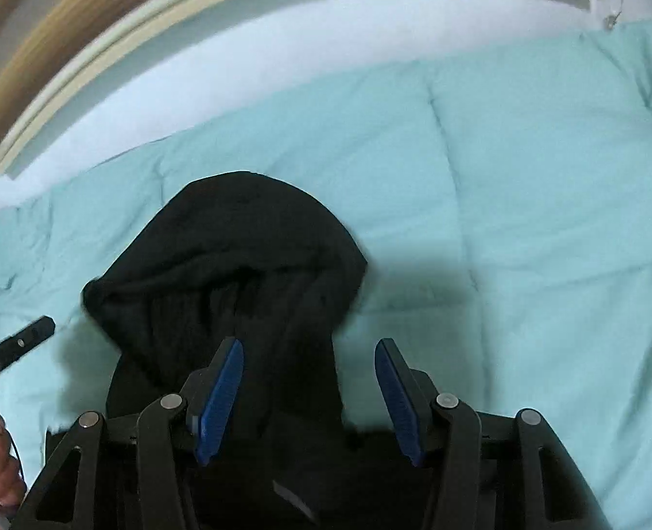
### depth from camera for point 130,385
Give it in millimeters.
roughly 199mm

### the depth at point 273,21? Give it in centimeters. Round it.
roughly 31cm

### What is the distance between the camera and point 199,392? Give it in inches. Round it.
roughly 3in

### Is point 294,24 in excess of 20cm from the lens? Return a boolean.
true

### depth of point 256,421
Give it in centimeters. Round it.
roughly 17cm

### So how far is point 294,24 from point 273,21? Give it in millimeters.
roughly 30mm

